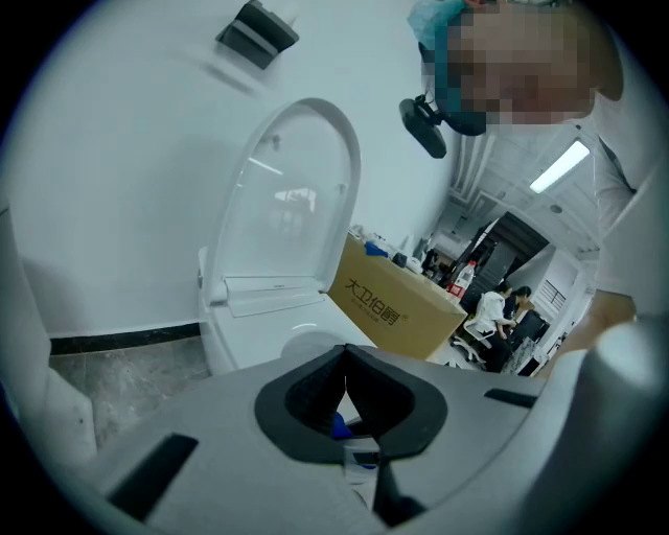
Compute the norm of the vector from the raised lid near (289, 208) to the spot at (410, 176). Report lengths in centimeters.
126 centimeters or so.
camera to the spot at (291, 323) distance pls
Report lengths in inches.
Approximately 15 inches.
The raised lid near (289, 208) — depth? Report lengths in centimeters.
Roughly 38 centimeters.
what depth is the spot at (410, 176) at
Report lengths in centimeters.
Estimated at 117 centimeters.
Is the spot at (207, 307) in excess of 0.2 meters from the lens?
yes
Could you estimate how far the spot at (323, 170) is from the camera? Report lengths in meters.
0.40 meters.
